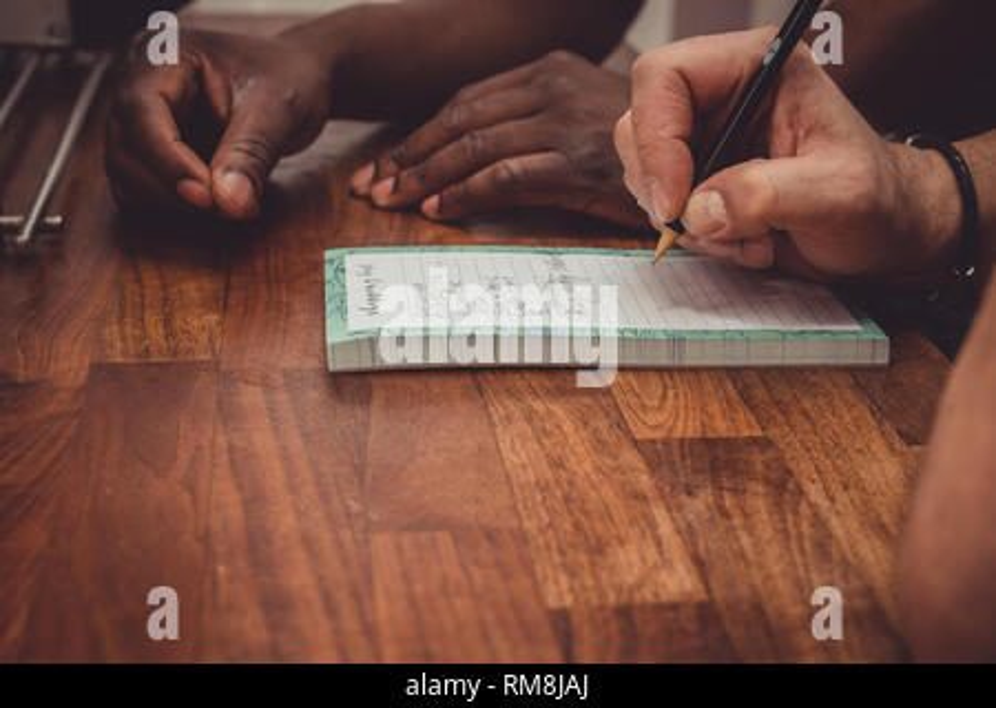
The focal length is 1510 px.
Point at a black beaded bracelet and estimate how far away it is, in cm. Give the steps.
Position in the image: (966, 200)
Opposite edges: (939, 138), (972, 277)
Apparent size = √((972 − 939)² + (277 − 138)²) = 143 px
Physical size ≈ 5.2 cm
Depth = focal length × physical size ÷ apparent size = 1510 × 5.2 ÷ 143 = 54.9 cm
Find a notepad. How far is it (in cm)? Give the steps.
Position in the image: (578, 313)
Opposite edges: (326, 304), (884, 335)
Apparent size = √((884 − 326)² + (335 − 304)²) = 559 px
Physical size ≈ 19.4 cm
Depth = focal length × physical size ÷ apparent size = 1510 × 19.4 ÷ 559 = 52.4 cm
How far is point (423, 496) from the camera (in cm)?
45.2
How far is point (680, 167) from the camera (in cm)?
53.4
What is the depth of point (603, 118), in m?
0.653
